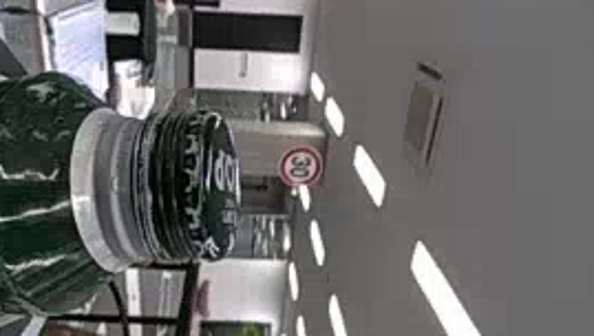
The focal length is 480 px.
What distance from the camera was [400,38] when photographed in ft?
16.961

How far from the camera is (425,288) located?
13.308ft

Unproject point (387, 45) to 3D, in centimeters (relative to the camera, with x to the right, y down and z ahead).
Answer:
(96.7, -134.0, 553.7)

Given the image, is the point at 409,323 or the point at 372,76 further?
the point at 372,76

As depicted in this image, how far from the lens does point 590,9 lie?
2468mm

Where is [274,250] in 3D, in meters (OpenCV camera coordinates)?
(-0.522, 1.872, 10.684)

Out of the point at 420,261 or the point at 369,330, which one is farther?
the point at 369,330

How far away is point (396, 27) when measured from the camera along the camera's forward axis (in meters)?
5.301

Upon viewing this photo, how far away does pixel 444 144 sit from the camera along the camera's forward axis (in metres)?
3.932

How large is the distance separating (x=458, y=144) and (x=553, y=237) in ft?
4.050

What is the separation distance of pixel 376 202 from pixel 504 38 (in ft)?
8.566

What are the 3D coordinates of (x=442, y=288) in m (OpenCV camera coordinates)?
(1.104, 0.933, 3.783)

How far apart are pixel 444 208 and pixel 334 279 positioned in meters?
3.477

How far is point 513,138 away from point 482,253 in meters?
0.778

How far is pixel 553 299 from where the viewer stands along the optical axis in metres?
2.565

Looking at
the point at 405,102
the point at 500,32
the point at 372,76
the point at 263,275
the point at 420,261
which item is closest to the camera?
the point at 500,32

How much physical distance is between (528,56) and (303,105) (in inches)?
330.32

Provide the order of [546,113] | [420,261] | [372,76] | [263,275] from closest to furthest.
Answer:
[546,113] < [420,261] < [372,76] < [263,275]

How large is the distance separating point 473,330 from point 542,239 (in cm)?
94.7

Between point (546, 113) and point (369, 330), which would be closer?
point (546, 113)

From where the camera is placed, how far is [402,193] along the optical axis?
4.738m

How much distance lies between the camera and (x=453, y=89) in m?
3.860

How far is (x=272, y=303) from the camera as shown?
33.881 ft
